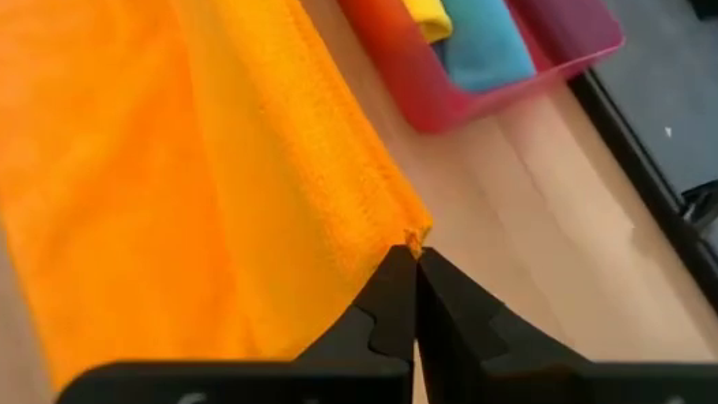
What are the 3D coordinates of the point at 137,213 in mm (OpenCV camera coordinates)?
(-122, 6, 248)

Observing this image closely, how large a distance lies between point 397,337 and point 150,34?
29.2 cm

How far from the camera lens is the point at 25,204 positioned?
23.3 cm

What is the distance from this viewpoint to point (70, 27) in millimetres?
271

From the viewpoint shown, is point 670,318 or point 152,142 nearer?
point 152,142

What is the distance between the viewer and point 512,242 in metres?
0.318

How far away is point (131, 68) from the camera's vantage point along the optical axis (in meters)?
0.274

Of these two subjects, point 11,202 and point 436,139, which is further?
point 436,139

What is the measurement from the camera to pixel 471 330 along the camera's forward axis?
63mm

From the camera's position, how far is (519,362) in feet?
0.177

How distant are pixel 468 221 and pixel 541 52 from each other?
7.55 inches

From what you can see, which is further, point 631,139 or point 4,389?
point 631,139

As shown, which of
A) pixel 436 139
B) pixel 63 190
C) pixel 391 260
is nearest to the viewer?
pixel 391 260

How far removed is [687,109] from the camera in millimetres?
1874

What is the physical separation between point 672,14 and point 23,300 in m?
2.753

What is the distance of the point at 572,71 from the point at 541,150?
0.218 feet

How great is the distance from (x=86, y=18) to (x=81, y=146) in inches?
3.52

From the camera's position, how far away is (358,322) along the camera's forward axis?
67mm

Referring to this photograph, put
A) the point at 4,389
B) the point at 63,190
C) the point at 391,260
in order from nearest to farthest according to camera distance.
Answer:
1. the point at 391,260
2. the point at 4,389
3. the point at 63,190

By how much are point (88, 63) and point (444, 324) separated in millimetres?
283

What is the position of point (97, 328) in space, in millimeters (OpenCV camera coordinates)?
(-129, 62, 225)

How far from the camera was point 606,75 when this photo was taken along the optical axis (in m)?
1.787

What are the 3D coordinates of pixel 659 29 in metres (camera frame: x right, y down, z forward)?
(1.459, -0.836, 2.030)
